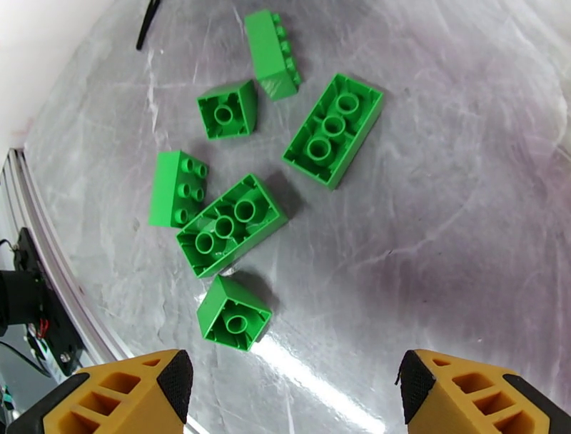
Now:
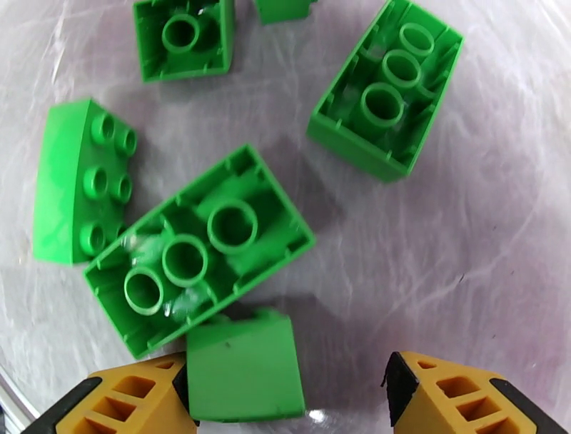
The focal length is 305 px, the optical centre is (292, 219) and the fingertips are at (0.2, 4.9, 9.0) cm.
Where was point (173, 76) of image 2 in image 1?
[223, 137]
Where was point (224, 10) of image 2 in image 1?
[242, 102]
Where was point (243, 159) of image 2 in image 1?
[250, 180]
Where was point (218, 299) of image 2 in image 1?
[237, 243]
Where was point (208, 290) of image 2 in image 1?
[233, 240]
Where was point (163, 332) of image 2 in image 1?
[211, 262]
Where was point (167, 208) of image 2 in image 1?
[216, 203]
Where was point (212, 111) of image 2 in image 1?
[245, 155]
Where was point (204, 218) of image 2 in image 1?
[236, 208]
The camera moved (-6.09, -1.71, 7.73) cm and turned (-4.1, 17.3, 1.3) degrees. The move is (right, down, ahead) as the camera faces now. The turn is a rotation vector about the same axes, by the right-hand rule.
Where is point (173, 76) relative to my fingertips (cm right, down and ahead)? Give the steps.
In image 1: (223, 137)
Lens distortion: too large to triangulate
Depth ≈ 8.7 cm
Right of the camera ≈ -4.0 cm
Down from the camera ≈ -4.8 cm
From the fingertips = (right, down, depth) - fingertips = (-4.0, -4.8, 8.7) - (0.2, 4.9, 9.0) = (-4.2, -9.7, -0.3) cm
Between the fingers? no
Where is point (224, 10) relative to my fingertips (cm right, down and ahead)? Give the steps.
In image 1: (242, 102)
Lens distortion: too large to triangulate
Depth ≈ 7.4 cm
Right of the camera ≈ -2.1 cm
Down from the camera ≈ -6.5 cm
From the fingertips = (right, down, depth) - fingertips = (-2.1, -6.5, 7.4) - (0.2, 4.9, 9.0) = (-2.3, -11.4, -1.6) cm
Between the fingers? no
